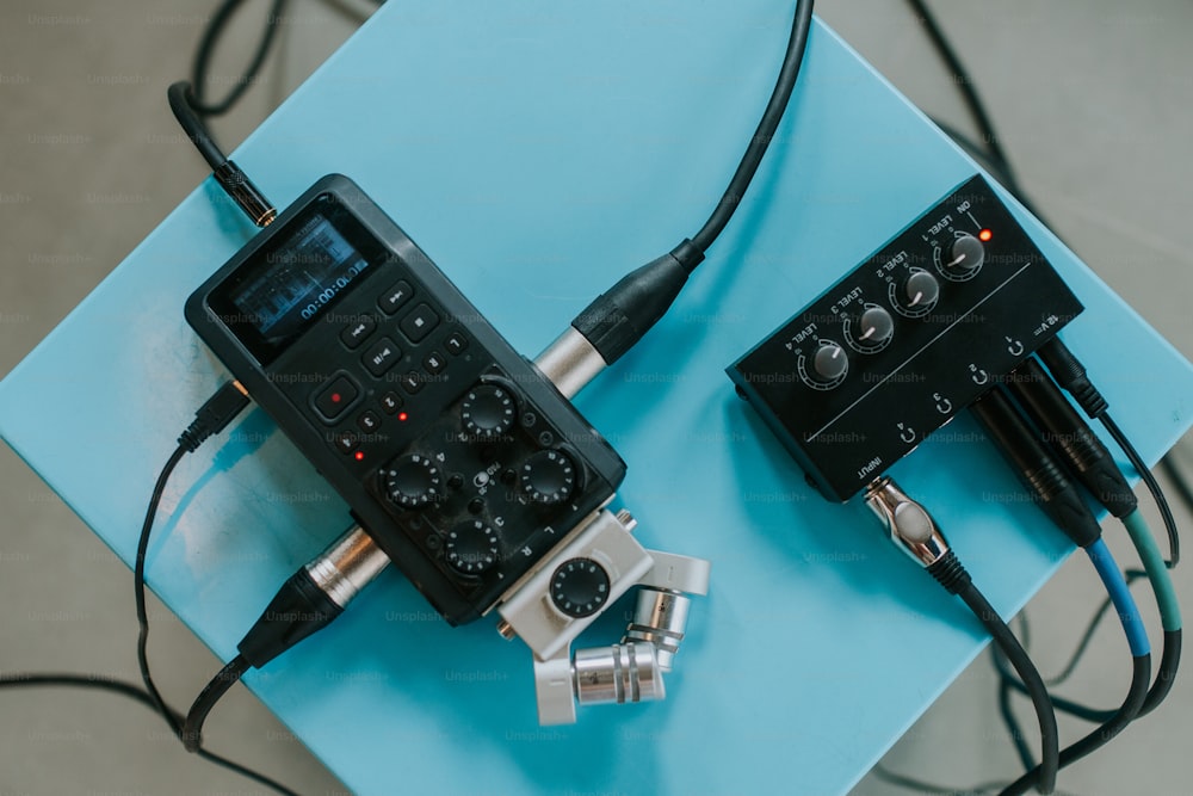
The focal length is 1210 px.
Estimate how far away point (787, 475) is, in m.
0.457
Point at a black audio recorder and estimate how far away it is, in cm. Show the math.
Pixel: (405, 398)
Endpoints: (258, 236), (548, 551)
Size in the image = √((548 - 258)² + (551 - 236)²) = 428 px
True size ≈ 14.7 cm
Distance from the camera = focal length × true size / size in the image = 1210 × 14.7 / 428 = 41.6 cm
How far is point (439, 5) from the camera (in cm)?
47.0
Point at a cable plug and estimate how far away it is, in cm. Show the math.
Pixel: (1036, 468)
Endpoints: (982, 396), (1092, 543)
Size in the image = √((1092 - 982)² + (543 - 396)²) = 184 px
True size ≈ 6.7 cm
Distance from the camera = focal length × true size / size in the image = 1210 × 6.7 / 184 = 44.1 cm
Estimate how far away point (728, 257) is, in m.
0.465
